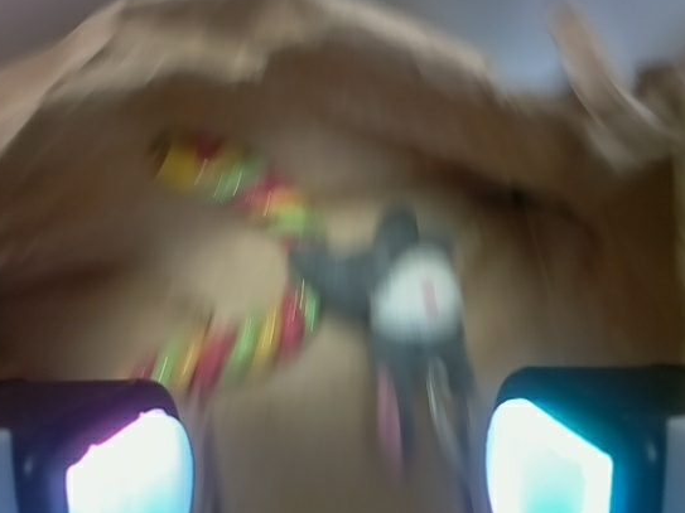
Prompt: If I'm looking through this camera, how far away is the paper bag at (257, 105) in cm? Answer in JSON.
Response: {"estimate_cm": 12.6}

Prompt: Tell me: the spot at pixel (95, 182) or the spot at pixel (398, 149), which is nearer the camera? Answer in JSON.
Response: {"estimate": "spot at pixel (95, 182)"}

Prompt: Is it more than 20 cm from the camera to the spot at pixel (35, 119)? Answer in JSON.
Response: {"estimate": false}

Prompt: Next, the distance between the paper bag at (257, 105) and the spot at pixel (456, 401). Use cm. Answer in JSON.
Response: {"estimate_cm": 13.4}

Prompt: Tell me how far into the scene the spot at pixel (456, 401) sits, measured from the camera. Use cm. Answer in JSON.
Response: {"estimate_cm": 16.7}

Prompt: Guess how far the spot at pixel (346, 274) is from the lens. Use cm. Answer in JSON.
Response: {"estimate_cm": 16.9}

